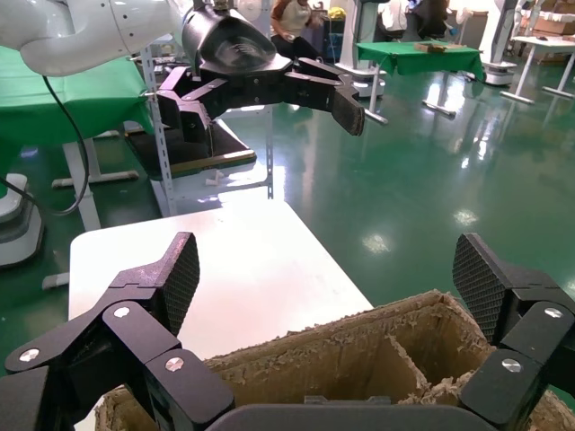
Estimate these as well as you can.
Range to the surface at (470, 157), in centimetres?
It's about 317 centimetres away.
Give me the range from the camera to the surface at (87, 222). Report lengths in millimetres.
The depth is 1576 millimetres.
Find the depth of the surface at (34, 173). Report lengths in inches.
Estimated at 102 inches.
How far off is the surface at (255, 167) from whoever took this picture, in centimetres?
Close to 203 centimetres.
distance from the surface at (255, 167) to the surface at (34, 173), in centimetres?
They're about 158 centimetres apart.
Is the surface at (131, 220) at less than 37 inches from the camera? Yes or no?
No
